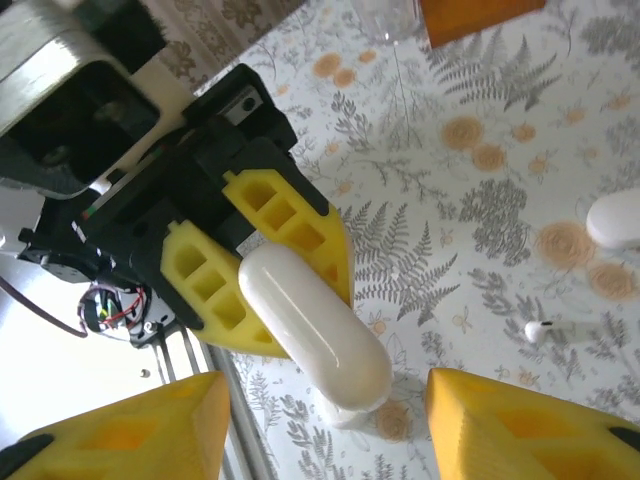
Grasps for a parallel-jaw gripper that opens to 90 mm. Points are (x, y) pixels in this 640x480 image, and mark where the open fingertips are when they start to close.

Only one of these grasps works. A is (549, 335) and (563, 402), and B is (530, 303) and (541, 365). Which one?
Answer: B

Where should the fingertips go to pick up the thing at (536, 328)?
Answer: [[514, 319], [562, 344]]

